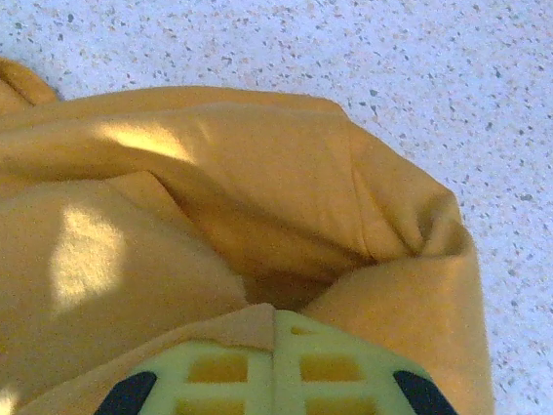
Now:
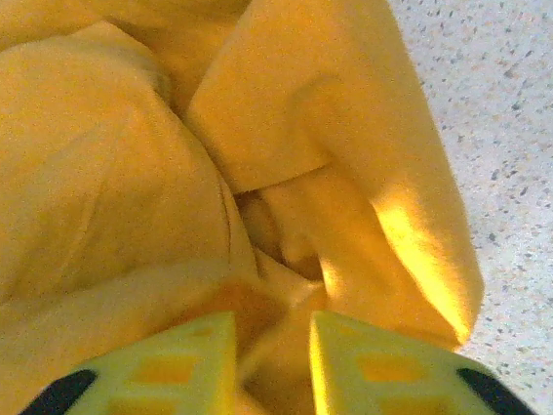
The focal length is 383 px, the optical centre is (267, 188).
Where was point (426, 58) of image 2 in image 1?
hidden
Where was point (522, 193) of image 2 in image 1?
[509, 383]
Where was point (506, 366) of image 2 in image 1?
out of view
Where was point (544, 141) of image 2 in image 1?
[532, 337]
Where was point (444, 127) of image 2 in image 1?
hidden
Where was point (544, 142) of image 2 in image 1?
[532, 338]
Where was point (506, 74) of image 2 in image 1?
[509, 272]
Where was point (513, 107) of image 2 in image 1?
[511, 303]
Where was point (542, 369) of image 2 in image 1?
out of view
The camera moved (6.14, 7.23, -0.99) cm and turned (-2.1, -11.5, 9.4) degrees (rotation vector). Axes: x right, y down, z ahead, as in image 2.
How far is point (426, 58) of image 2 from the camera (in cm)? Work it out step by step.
Match in image 1: hidden, so can't triangulate
Depth by eye: about 20.0 cm
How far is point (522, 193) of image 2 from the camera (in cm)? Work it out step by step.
Match in image 1: (509, 383)
Lens distortion: small
Corrected for the turn = (509, 383) rotated by (2.1, 11.5, -9.4) degrees = (663, 343)
Disparity in y = 343 - 193 = 150 px
Pixels from centre = 343 - 188 = 155 px
Depth = (focal length * move down - pixels from centre * move ahead) / disparity = (383 * 7.23 - 155 * (-0.99)) / 150 = (2769.09 - (-153.45)) / 150 = 2922.54 / 150 = 19.5 cm
